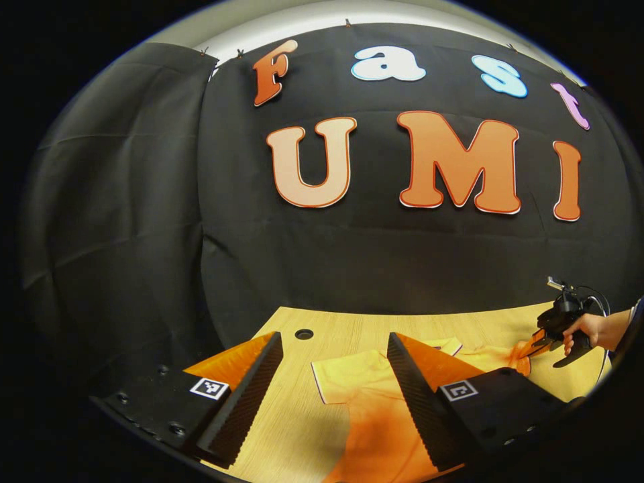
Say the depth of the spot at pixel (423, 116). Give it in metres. Approx. 0.449 metres
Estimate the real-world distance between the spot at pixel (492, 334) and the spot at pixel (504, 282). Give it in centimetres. Approx. 20.7 centimetres
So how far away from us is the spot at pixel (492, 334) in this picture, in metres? Approx. 0.436 metres
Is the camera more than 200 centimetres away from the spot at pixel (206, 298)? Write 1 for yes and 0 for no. 0
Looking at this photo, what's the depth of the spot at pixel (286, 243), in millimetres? Approx. 755 millimetres
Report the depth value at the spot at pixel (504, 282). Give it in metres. Approx. 0.513 metres
